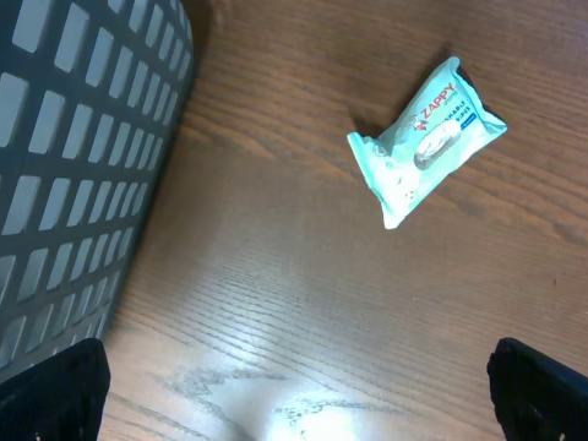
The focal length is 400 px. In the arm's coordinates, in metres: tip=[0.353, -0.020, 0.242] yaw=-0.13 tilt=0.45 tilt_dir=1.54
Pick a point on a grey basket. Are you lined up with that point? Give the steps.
Grey basket: at (44, 81)
Where the gripper would land: (308, 258)
Offset right in the image ≈ -0.103 m
Offset up in the image ≈ 0.088 m
Image right, in the arm's axes = (cos(yaw), sin(yaw)) = (cos(-0.13), sin(-0.13)) = (0.992, -0.130)
Image up, in the arm's axes = (-sin(yaw), cos(yaw)) = (0.130, 0.992)
Move = offset right × image right + offset up × image up = -0.103 × (0.992, -0.130) + 0.088 × (0.130, 0.992) = (-0.091, 0.101) m
New position = tip + move = (0.353, -0.020) + (-0.091, 0.101) = (0.262, 0.081) m
Distance to move = √((-0.091)² + 0.101²) = 0.136 m
Lined up (within 0.02 m)? 0.136 ≥ 0.02, so no
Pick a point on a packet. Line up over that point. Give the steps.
Packet: at (447, 126)
Where the gripper would land: (308, 258)
Offset right in the image ≈ 0.104 m
Offset up in the image ≈ 0.104 m
Image right, in the arm's axes = (cos(yaw), sin(yaw)) = (cos(-0.13), sin(-0.13)) = (0.992, -0.130)
Image up, in the arm's axes = (-sin(yaw), cos(yaw)) = (0.130, 0.992)
Move = offset right × image right + offset up × image up = 0.104 × (0.992, -0.130) + 0.104 × (0.130, 0.992) = (0.117, 0.090) m
New position = tip + move = (0.353, -0.020) + (0.117, 0.090) = (0.470, 0.070) m
Distance to move = √(0.117² + 0.090²) = 0.148 m
Lined up before moving (within 0.02 m)? 0.148 ≥ 0.02, so no
